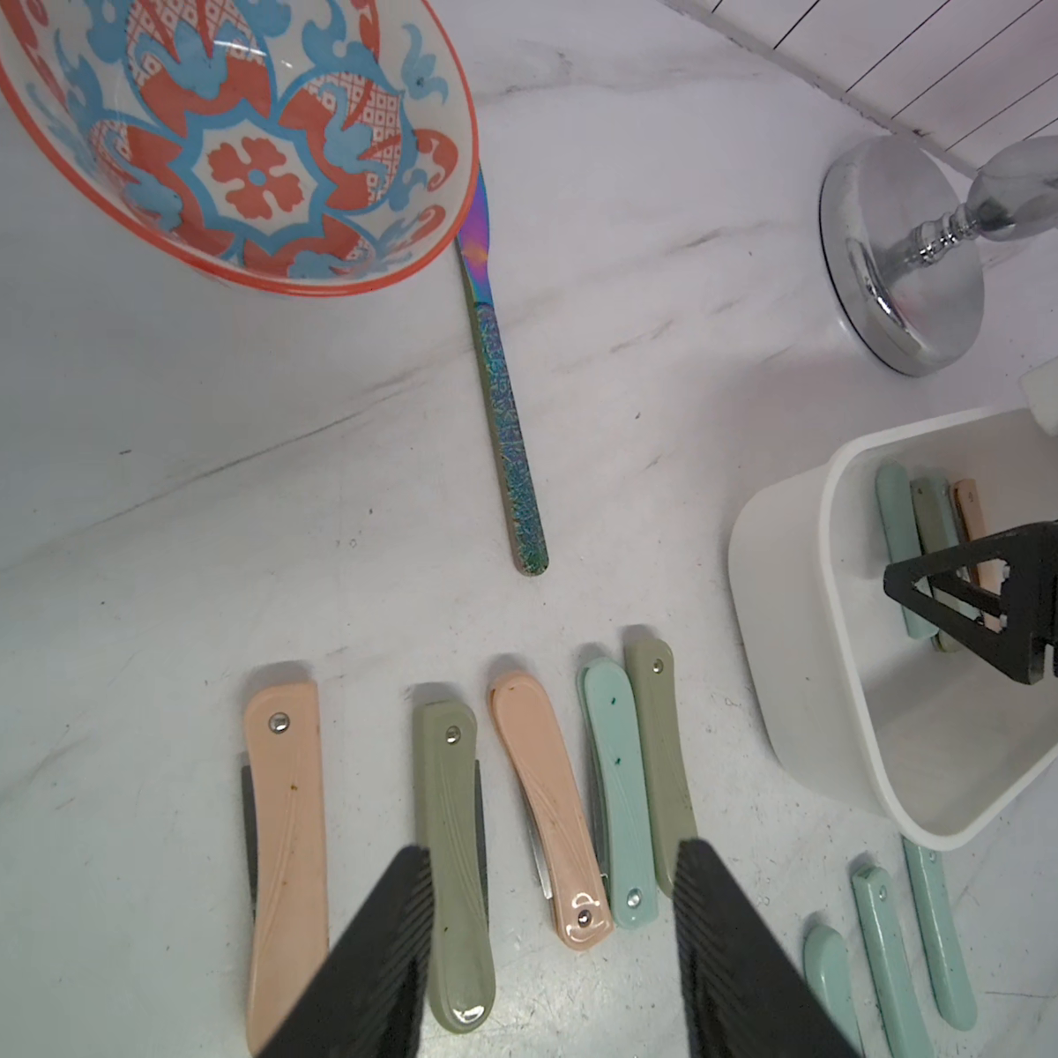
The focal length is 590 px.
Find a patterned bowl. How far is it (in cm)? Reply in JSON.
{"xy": [269, 130], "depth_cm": 20.4}
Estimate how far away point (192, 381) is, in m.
0.190
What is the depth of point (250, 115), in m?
0.201
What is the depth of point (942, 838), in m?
0.240
